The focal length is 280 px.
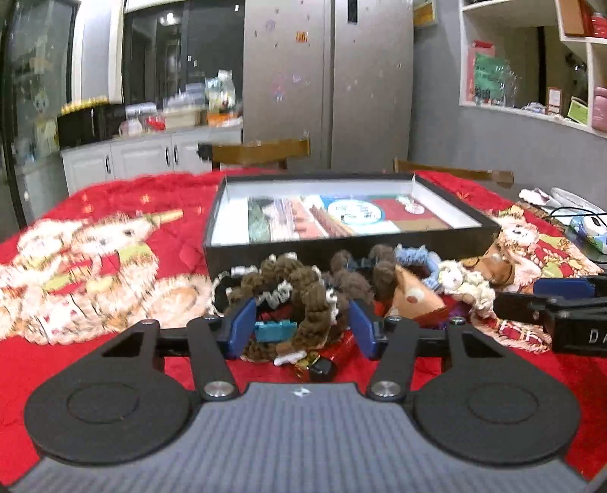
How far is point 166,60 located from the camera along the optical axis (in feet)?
5.616

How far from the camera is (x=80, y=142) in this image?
1422mm

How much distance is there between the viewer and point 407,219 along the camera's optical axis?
36.8cm

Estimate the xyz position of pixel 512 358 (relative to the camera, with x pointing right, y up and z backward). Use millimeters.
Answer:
(61, -35, -61)

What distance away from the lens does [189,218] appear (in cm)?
37.7

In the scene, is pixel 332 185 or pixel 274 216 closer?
pixel 274 216

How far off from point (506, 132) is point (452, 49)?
56.3 cm

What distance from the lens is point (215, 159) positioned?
3.551 feet

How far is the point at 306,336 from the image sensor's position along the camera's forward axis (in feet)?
0.470

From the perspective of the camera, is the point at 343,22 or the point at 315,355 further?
the point at 343,22

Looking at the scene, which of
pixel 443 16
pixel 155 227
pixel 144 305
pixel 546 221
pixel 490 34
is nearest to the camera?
pixel 144 305

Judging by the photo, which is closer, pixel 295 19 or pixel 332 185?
pixel 332 185

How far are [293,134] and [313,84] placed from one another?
281 millimetres

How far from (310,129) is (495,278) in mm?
1302

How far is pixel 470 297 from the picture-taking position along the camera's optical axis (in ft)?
0.600

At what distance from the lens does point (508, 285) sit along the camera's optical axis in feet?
0.774

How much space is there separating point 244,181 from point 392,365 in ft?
1.269

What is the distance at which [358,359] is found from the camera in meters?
0.172

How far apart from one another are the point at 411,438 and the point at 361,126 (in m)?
1.532

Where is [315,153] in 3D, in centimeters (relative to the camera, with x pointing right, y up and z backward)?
(6.1, 44.5, -143.4)

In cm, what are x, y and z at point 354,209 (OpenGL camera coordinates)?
(7.0, 4.1, -39.2)

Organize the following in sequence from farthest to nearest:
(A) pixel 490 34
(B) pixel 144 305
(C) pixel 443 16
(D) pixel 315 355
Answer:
(C) pixel 443 16, (A) pixel 490 34, (B) pixel 144 305, (D) pixel 315 355

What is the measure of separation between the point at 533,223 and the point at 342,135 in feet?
3.871
